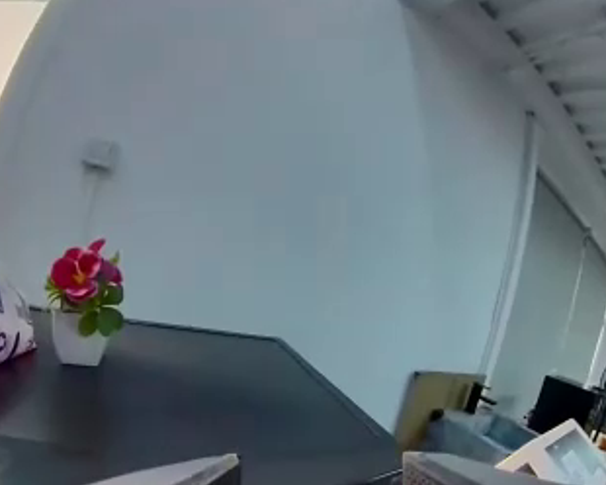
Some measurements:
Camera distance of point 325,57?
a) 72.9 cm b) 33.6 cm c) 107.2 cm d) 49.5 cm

c

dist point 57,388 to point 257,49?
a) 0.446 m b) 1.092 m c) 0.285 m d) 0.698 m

b

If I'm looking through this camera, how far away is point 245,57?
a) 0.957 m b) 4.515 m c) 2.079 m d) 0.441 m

a

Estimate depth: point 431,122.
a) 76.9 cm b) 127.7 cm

b

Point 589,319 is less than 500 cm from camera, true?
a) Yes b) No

a

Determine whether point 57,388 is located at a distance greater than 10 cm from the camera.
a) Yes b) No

a

